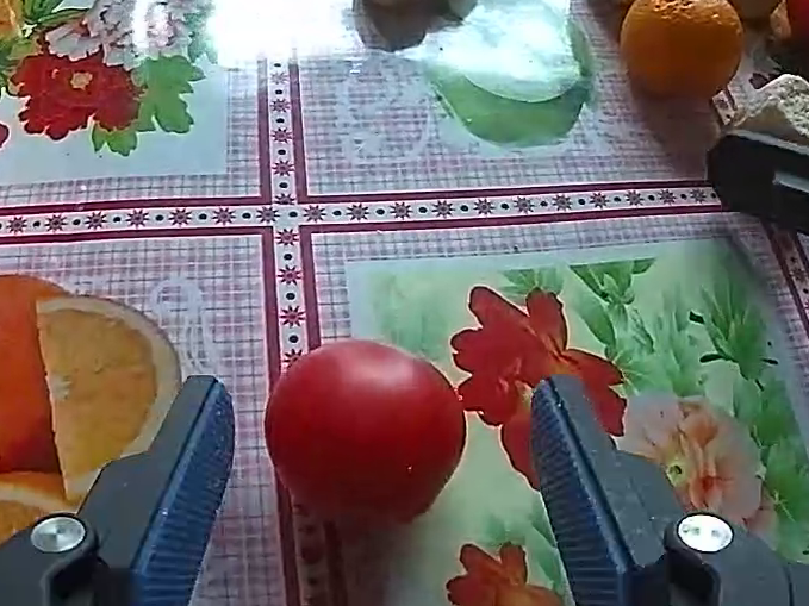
After turning the image a quarter turn counterclockwise, would the red tomato at x=366, y=429 sit below or above the yellow fruit at x=684, y=42?
Below.
Numbering them 1 and 2 from the right in this photo, which gets number 1, the yellow fruit at x=684, y=42 or the red tomato at x=366, y=429?
The yellow fruit.
